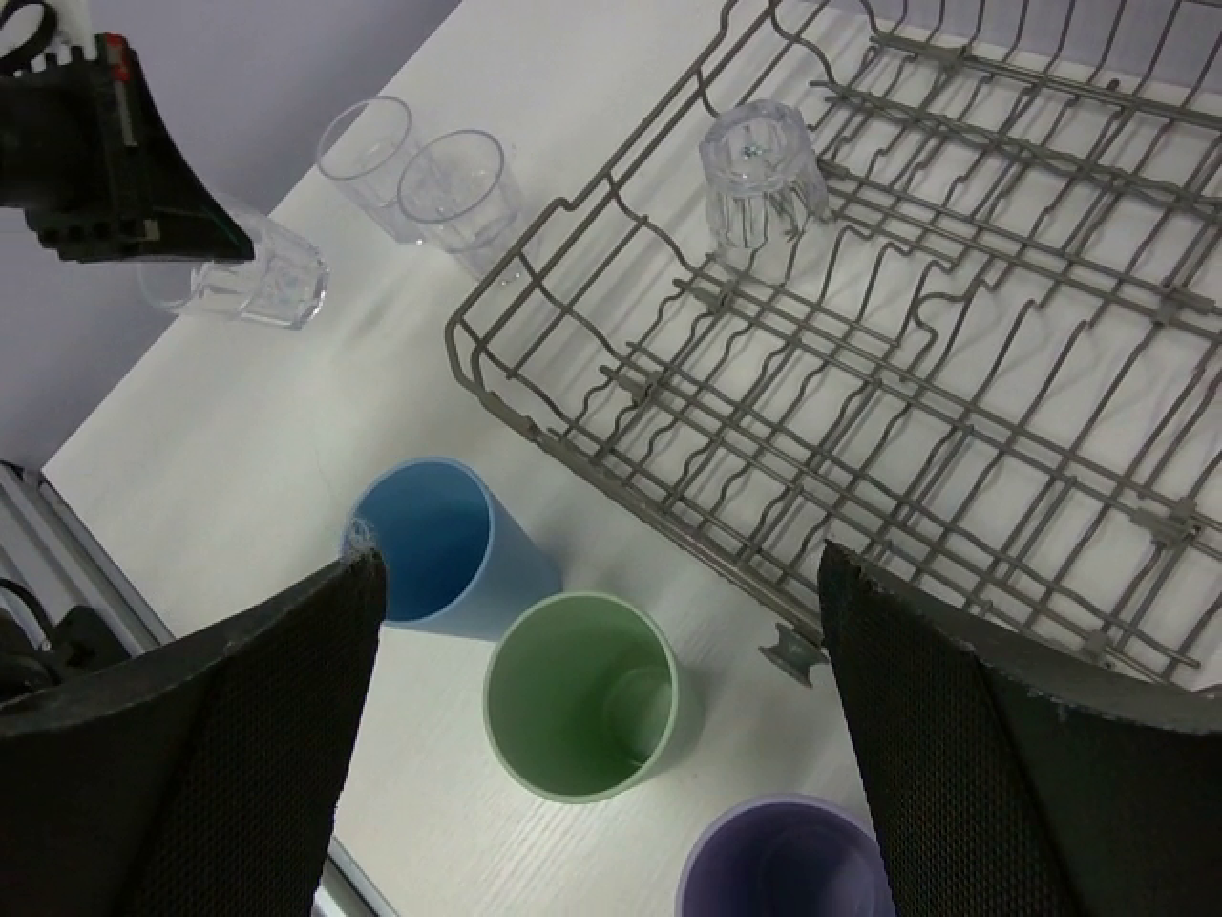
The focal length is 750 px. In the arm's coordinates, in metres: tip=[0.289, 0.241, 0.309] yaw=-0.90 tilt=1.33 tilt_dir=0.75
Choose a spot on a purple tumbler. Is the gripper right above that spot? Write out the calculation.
Purple tumbler: at (783, 854)
Going straight down, the gripper lands at: (759, 726)
Offset right in the image ≈ 0.007 m
Offset up in the image ≈ -0.062 m
Image right, in the arm's axes = (cos(yaw), sin(yaw)) = (cos(-0.90), sin(-0.90)) = (0.622, -0.783)
Image up, in the arm's axes = (-sin(yaw), cos(yaw)) = (0.783, 0.622)
Move = offset right × image right + offset up × image up = 0.007 × (0.622, -0.783) + (-0.062) × (0.783, 0.622) = (-0.044, -0.044) m
Goal = tip + move = (0.289, 0.241) + (-0.044, -0.044) = (0.245, 0.197) m
Distance to move = √((-0.044)² + (-0.044)²) = 0.062 m
Lined up (within 0.02 m)? 0.062 ≥ 0.02, so no
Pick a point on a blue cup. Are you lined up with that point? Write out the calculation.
Blue cup: at (447, 545)
Going straight down, the gripper lands at: (759, 726)
Offset right in the image ≈ -0.166 m
Offset up in the image ≈ 0.101 m
Image right, in the arm's axes = (cos(yaw), sin(yaw)) = (cos(-0.90), sin(-0.90)) = (0.622, -0.783)
Image up, in the arm's axes = (-sin(yaw), cos(yaw)) = (0.783, 0.622)
Move = offset right × image right + offset up × image up = -0.166 × (0.622, -0.783) + 0.101 × (0.783, 0.622) = (-0.024, 0.193) m
Goal = tip + move = (0.289, 0.241) + (-0.024, 0.193) = (0.265, 0.434) m
Distance to move = √((-0.024)² + 0.193²) = 0.194 m
Lined up (within 0.02 m)? 0.194 ≥ 0.02, so no
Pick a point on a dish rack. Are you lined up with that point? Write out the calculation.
Dish rack: at (974, 400)
Going straight down, the gripper lands at: (759, 726)
Offset right in the image ≈ 0.142 m
Offset up in the image ≈ 0.174 m
Image right, in the arm's axes = (cos(yaw), sin(yaw)) = (cos(-0.90), sin(-0.90)) = (0.622, -0.783)
Image up, in the arm's axes = (-sin(yaw), cos(yaw)) = (0.783, 0.622)
Move = offset right × image right + offset up × image up = 0.142 × (0.622, -0.783) + 0.174 × (0.783, 0.622) = (0.225, -0.003) m
Goal = tip + move = (0.289, 0.241) + (0.225, -0.003) = (0.514, 0.238) m
Distance to move = √(0.225² + (-0.003)²) = 0.225 m
Lined up (within 0.02 m)? 0.225 ≥ 0.02, so no
